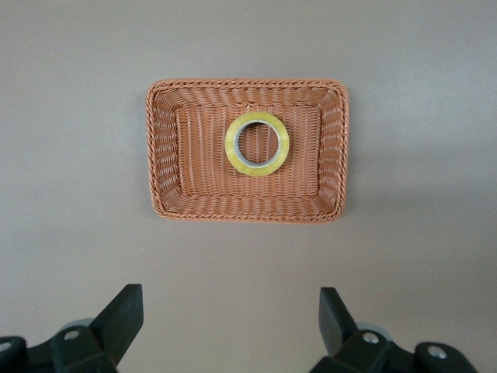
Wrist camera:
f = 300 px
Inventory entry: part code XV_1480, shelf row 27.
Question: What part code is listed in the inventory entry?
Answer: The part code listed is XV_1480.

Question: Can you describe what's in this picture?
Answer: A yellow roll of tape sits in a rectangular, orange-brown woven basket on a plain grey surface, with two black gripper parts at the bottom edge.

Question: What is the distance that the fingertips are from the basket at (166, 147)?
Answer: ~44.0 cm

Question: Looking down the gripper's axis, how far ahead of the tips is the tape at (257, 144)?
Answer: ~41.0 cm

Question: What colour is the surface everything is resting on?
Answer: Grey.

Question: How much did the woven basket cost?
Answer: Can't tell from the photo.

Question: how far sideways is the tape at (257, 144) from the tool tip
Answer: 2.2 cm right

